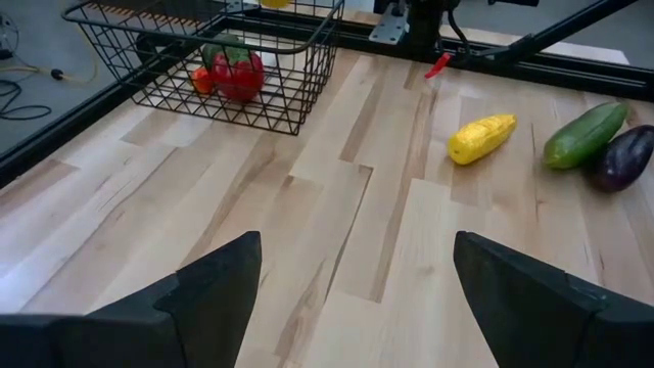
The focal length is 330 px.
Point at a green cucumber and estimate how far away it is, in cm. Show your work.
Pixel: (587, 133)
Opposite edges: (575, 120), (597, 149)
Span in the image = sqrt((597 - 575)^2 + (149 - 120)^2) = 36 px
Actual span: about 4.2 cm
Distance = focal length * actual span / span in the image = 330 * 4.2 / 36 = 38.5 cm
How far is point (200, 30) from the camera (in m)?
0.584
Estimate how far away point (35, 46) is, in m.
2.368
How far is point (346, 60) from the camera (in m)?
0.553
